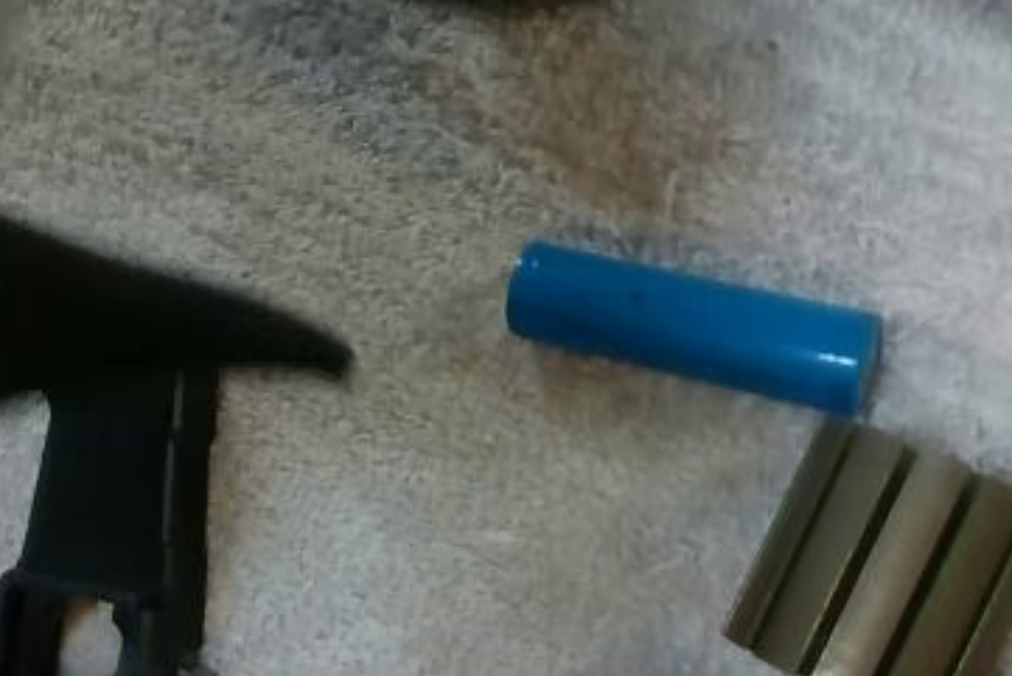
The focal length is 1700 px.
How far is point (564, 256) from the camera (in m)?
0.308
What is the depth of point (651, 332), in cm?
29.8
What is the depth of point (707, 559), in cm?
30.4
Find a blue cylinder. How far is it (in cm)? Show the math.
Location: (786, 349)
Endpoints: (512, 282), (875, 368)
Size in the image = √((875 − 512)² + (368 − 282)²) = 373 px
Physical size ≈ 6.6 cm
Depth = focal length × physical size / size in the image = 1700 × 6.6 / 373 = 30.1 cm
